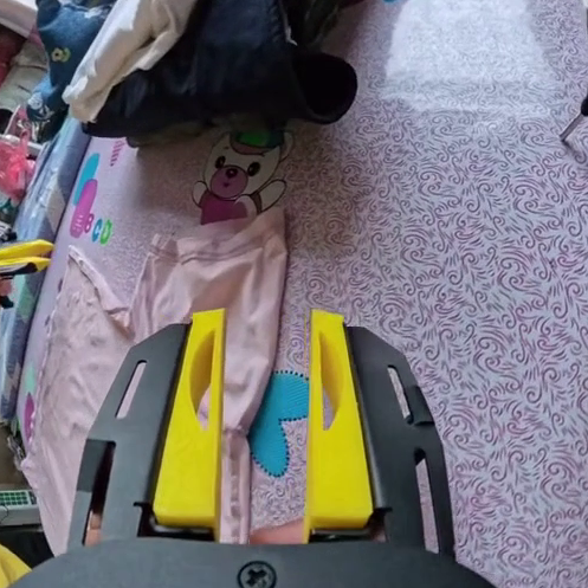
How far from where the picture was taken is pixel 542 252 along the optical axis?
14.3 centimetres

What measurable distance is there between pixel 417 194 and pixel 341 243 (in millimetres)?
57

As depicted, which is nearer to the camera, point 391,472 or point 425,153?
point 391,472

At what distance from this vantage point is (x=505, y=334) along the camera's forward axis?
5.83 inches

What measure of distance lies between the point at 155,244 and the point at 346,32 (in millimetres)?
298

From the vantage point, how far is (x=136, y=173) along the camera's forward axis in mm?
448

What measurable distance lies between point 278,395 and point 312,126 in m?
0.209

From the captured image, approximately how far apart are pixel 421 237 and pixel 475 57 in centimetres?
13.8

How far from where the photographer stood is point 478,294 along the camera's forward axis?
0.160m

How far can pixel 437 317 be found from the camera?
171 millimetres

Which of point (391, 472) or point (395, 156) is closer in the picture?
point (391, 472)

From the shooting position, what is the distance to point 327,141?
0.790 ft

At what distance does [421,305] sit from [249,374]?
0.417ft

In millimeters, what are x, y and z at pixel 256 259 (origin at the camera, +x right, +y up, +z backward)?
(-29, 27, -257)

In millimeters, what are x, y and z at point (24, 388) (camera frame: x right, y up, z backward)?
(-737, -252, -705)

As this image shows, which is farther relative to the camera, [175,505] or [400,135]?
[400,135]

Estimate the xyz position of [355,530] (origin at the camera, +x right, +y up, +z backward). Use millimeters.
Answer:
(14, -48, -58)

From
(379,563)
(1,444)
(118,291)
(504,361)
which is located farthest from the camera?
(1,444)

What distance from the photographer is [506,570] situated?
0.370 feet

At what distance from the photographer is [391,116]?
21.1 cm

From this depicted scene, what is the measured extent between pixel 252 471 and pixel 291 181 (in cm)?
22.0

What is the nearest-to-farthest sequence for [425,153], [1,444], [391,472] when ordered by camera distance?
[391,472] < [425,153] < [1,444]

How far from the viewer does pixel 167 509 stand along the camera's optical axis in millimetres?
55
